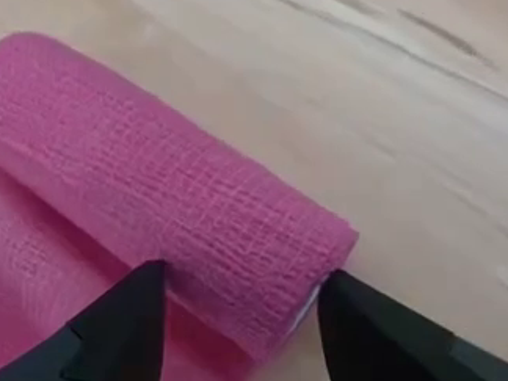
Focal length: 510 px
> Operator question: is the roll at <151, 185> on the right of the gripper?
no
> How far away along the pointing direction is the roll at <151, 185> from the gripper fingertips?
It's 0.7 centimetres.
